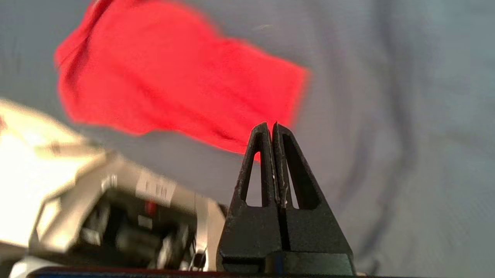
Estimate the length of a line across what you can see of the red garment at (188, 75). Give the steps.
Real size ≈ 33.2 cm
Opposite edges: (58, 47), (298, 99)
Size in the image = √((298 - 58)² + (99 - 47)²) = 246 px
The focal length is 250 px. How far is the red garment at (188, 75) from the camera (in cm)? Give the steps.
Depth = focal length × real size / size in the image = 250 × 33.2 / 246 = 33.7 cm
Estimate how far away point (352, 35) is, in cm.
35.9
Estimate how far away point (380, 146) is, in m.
0.347
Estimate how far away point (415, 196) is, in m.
0.350
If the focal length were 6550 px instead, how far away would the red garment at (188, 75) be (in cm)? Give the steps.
Depth = focal length × real size / size in the image = 6550 × 33.2 / 246 = 884.0 cm
